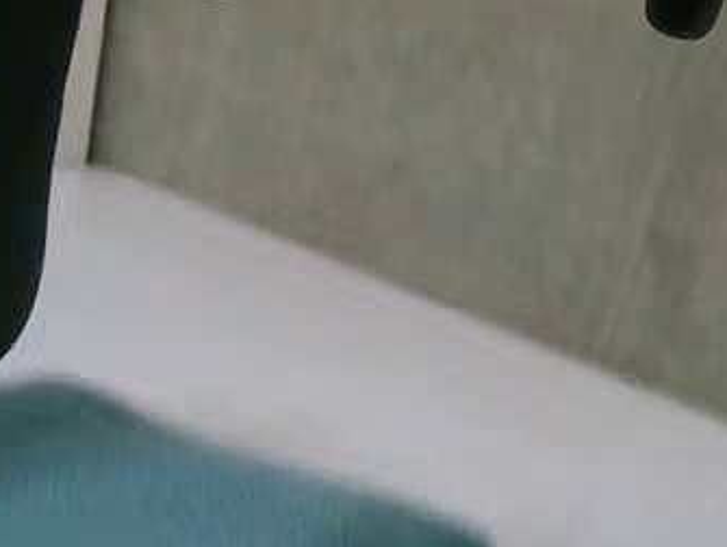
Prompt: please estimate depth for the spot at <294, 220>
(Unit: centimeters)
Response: 79.6 centimeters

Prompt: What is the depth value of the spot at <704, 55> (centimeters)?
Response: 57.9 centimeters

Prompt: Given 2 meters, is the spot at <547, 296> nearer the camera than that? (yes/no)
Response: yes

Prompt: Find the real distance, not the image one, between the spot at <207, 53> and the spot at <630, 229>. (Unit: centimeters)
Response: 43.8 centimeters

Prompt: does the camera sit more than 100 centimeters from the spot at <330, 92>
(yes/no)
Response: no

